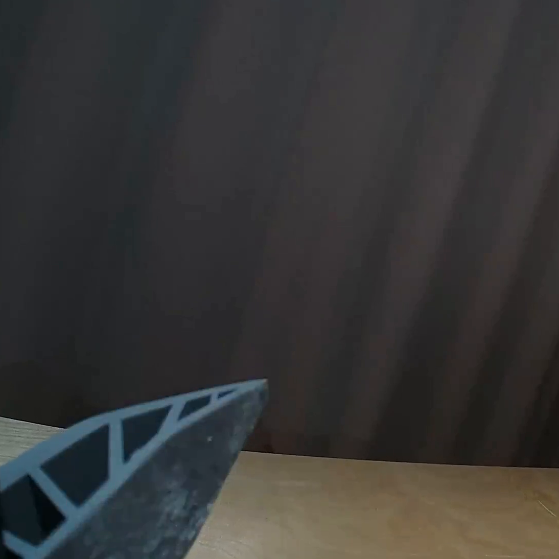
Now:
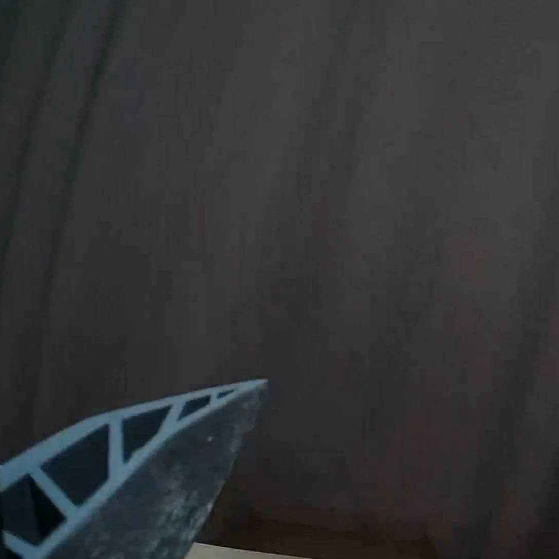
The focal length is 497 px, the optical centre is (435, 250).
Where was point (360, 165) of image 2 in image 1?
[203, 54]
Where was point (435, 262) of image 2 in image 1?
[280, 164]
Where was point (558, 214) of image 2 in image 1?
[412, 126]
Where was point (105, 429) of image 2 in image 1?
on the gripper
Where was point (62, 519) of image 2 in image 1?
on the gripper
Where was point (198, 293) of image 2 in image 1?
[19, 181]
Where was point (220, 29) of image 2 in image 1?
out of view
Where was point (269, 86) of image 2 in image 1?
out of view
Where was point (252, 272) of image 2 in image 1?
[77, 161]
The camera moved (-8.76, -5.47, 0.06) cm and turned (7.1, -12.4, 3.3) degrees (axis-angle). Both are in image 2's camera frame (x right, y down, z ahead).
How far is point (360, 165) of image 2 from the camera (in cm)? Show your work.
Same point in image 1: (203, 54)
Lens distortion: too large to triangulate
Estimated depth ≈ 92.2 cm
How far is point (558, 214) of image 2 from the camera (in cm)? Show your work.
Same point in image 1: (412, 126)
Lens distortion: small
Corrected for the turn = (412, 126) rotated by (-7.1, 12.4, -3.3) degrees = (514, 187)
Shift in x = 514 − 558 = -44 px
Pixels from centre = 514 − 435 = 79 px
Depth = (focal length × move right − pixels from centre × move ahead) ÷ shift = (497 × (-8.76) − 79 × 0.06) ÷ (-44) = (-4353.72 − 4.74) ÷ (-44) = -4358.46 ÷ (-44) = 99.1 cm
